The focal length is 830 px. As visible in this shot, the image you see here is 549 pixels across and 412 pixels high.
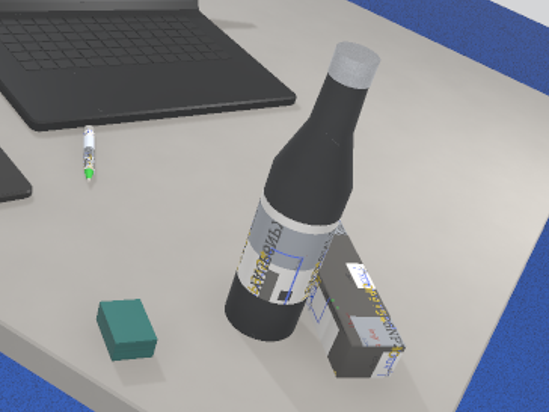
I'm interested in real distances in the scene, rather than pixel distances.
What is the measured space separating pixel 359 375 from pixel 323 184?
16.4cm

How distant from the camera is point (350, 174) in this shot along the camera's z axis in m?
0.58

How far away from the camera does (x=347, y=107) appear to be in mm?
552

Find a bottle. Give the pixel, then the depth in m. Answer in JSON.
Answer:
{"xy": [302, 204], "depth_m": 0.576}

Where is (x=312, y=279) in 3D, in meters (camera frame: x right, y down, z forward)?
(0.029, 0.056, 0.628)

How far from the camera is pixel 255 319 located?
634 mm

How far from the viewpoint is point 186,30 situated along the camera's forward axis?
3.446 feet

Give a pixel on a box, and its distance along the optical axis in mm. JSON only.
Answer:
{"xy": [352, 316], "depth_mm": 643}

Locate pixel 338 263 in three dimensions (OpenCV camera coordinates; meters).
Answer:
(0.054, 0.048, 0.696)

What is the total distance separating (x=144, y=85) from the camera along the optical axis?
907 mm

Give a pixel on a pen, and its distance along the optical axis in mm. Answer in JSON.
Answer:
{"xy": [88, 153], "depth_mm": 773}

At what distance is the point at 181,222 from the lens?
74.3 centimetres

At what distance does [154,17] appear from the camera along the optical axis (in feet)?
3.46

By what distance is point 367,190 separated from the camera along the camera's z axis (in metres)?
0.89

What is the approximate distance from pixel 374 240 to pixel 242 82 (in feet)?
0.92
